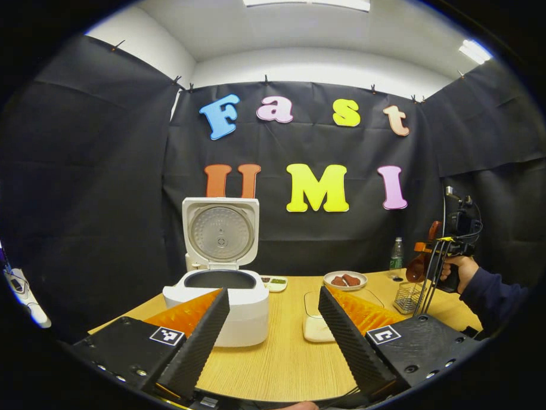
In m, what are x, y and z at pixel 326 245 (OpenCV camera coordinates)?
(0.274, 0.237, 0.933)

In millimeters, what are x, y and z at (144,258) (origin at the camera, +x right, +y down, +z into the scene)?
(-663, 308, 781)

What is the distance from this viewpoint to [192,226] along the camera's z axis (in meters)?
0.514

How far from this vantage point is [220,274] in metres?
0.518

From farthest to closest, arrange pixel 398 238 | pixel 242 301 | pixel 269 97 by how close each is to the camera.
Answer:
pixel 269 97 → pixel 398 238 → pixel 242 301

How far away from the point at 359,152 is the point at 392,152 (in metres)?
0.215

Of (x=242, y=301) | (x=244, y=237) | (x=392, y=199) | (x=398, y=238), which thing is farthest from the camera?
(x=392, y=199)

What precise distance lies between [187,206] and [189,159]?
24.49 inches

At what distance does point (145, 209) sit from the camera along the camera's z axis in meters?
0.823

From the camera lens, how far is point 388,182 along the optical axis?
0.911 m

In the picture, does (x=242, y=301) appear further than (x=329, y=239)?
No

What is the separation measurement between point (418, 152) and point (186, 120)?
4.792 feet

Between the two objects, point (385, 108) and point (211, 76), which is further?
point (211, 76)

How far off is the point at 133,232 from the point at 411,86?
2.226 metres

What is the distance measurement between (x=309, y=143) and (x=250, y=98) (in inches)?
20.14

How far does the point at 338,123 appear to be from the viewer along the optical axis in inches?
38.60

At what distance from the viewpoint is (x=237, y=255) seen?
1.832 ft

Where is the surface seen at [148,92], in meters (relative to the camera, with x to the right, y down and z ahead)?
(-0.712, -0.718, 0.714)

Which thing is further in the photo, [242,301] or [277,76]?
[277,76]

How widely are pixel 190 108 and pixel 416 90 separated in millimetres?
1730

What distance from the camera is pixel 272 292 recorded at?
0.641 metres

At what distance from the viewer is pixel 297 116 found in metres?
1.001

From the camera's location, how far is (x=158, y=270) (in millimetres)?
848
